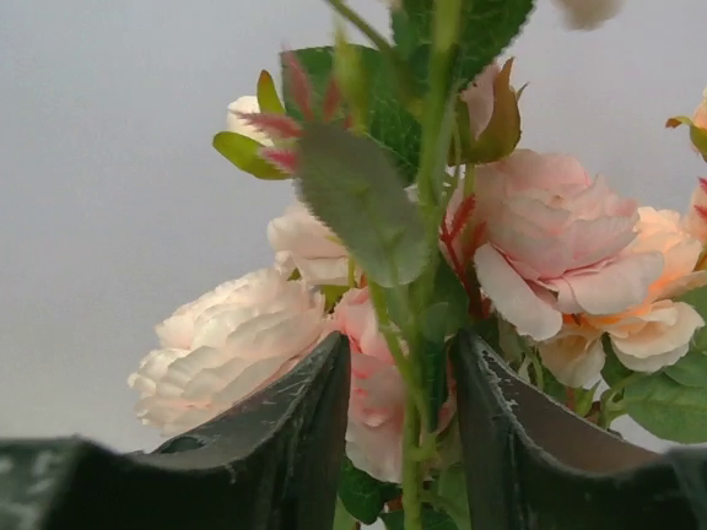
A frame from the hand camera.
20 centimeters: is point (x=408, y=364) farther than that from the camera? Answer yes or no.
No.
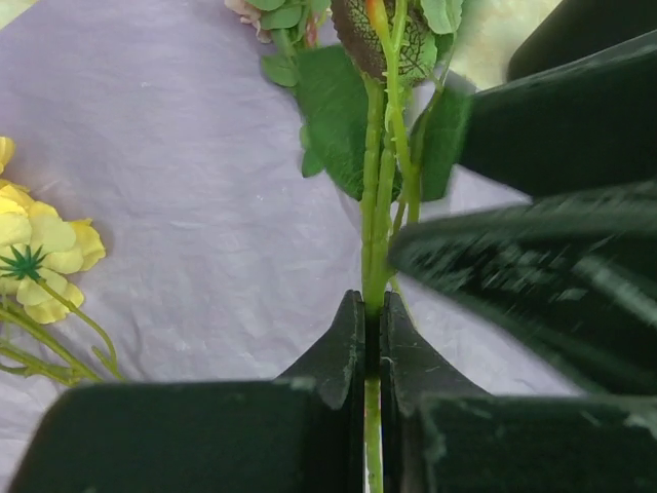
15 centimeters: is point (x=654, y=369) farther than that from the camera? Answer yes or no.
No.
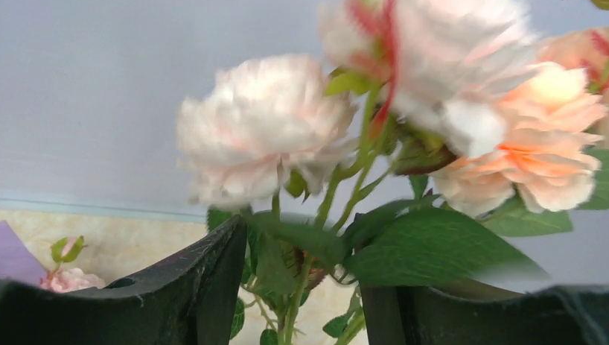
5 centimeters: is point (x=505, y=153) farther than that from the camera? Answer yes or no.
Yes.
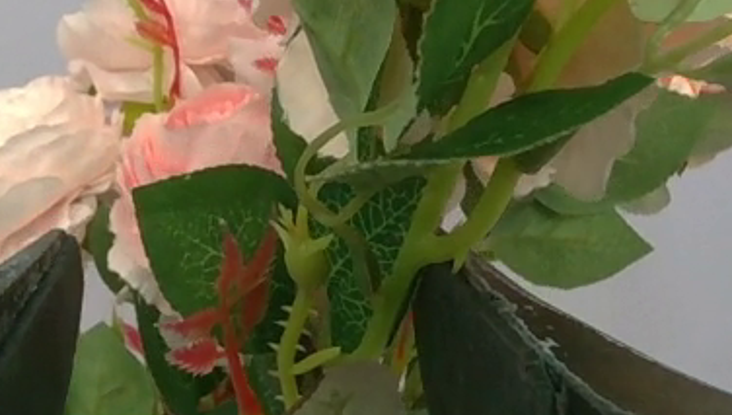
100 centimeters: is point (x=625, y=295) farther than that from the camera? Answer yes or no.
No.
